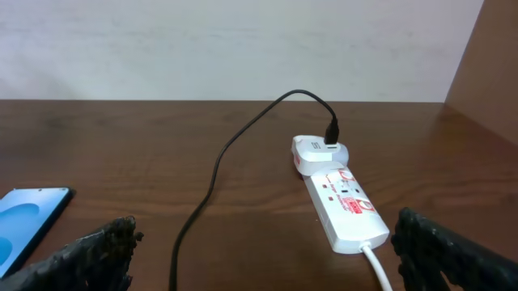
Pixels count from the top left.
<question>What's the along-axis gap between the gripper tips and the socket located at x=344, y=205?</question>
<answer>7.0 in forward.</answer>
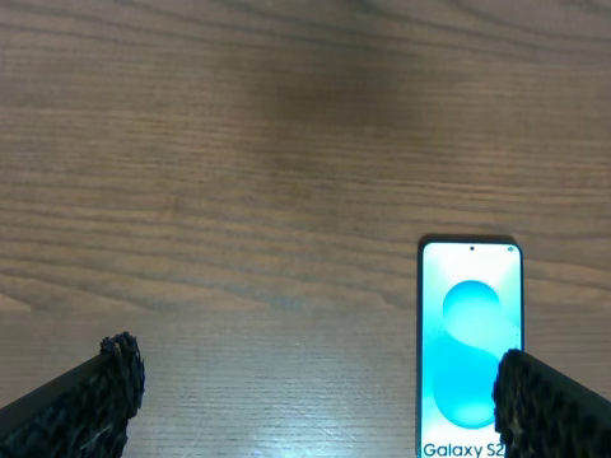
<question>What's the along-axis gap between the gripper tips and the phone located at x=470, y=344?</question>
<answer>6.0 in forward.</answer>
